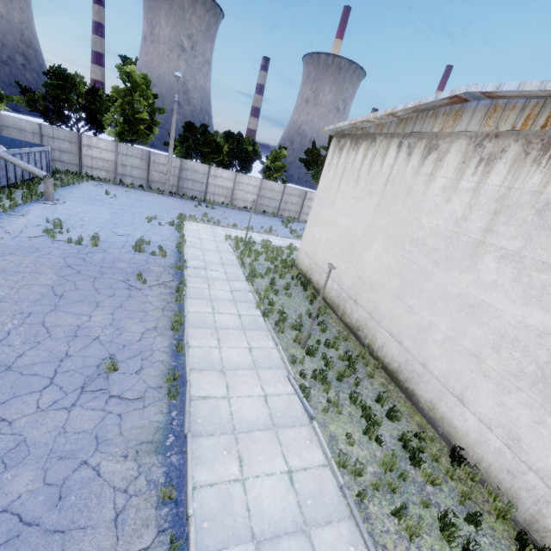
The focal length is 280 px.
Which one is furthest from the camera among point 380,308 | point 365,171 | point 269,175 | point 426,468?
point 269,175

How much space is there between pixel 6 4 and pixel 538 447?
123 m

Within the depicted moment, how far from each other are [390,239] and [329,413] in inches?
256

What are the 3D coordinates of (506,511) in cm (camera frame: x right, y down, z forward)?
(513, 525, 612)

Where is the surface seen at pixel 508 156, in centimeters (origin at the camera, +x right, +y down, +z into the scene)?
(588, -301, 696)

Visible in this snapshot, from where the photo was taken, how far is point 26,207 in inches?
608

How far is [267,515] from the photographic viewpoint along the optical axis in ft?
16.5

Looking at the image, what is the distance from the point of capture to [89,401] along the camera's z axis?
241 inches

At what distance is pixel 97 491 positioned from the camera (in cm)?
466

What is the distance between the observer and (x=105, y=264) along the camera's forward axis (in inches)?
468

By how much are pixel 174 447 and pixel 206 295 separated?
260 inches

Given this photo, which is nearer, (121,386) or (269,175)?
(121,386)

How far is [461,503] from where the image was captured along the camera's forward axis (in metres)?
6.14

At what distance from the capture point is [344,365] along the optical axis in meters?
8.90

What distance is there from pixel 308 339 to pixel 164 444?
243 inches

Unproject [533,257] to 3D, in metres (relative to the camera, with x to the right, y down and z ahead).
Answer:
(5.86, -0.40, 6.26)

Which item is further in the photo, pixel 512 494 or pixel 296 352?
pixel 296 352

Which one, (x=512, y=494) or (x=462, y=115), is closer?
(x=512, y=494)

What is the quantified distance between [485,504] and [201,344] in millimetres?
8095

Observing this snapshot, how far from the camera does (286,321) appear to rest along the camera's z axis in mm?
11195

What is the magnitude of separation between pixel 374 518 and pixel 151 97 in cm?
3325

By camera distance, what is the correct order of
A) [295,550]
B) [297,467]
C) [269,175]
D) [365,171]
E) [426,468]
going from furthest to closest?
[269,175]
[365,171]
[426,468]
[297,467]
[295,550]

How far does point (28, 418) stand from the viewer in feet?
18.0
